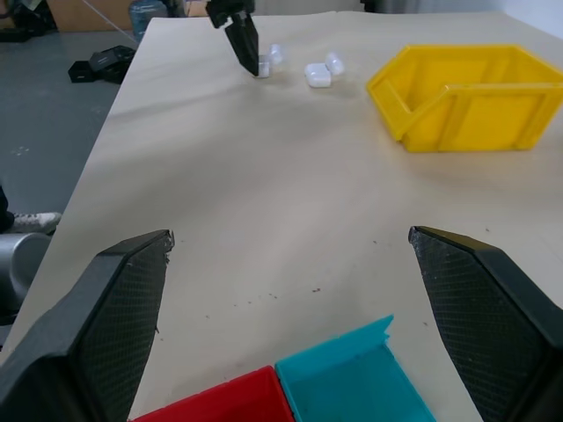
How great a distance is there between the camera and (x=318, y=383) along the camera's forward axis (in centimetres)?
18.7

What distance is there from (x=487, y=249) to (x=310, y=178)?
25.8 cm

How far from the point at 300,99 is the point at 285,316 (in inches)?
12.35

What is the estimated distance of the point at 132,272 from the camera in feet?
0.241

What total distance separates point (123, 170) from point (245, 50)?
0.762 ft

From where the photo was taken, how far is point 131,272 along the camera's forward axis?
7.3cm

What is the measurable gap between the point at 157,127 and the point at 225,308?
0.258 metres

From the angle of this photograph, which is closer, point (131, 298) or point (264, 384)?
point (131, 298)

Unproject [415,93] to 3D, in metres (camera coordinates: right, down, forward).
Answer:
(0.172, -0.144, 0.423)

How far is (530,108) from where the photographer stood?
0.334 metres

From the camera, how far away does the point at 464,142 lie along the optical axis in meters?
0.355

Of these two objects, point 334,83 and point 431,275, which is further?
point 334,83

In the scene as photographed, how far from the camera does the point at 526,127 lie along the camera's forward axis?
1.137 feet

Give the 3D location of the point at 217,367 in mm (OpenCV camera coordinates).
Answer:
(-33, 90, 197)

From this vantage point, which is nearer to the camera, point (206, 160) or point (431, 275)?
point (431, 275)

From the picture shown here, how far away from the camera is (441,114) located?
0.331m

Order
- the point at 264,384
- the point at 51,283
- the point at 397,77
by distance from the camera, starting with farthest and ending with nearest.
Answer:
the point at 397,77, the point at 51,283, the point at 264,384

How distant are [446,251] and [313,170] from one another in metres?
0.260

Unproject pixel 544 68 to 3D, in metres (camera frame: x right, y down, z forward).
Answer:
(0.291, -0.154, 0.371)

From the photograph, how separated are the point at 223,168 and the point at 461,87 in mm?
233

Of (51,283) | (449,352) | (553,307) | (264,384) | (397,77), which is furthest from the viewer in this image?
(397,77)

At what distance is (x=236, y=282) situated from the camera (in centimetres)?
24.4

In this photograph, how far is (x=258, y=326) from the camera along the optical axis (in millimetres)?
218
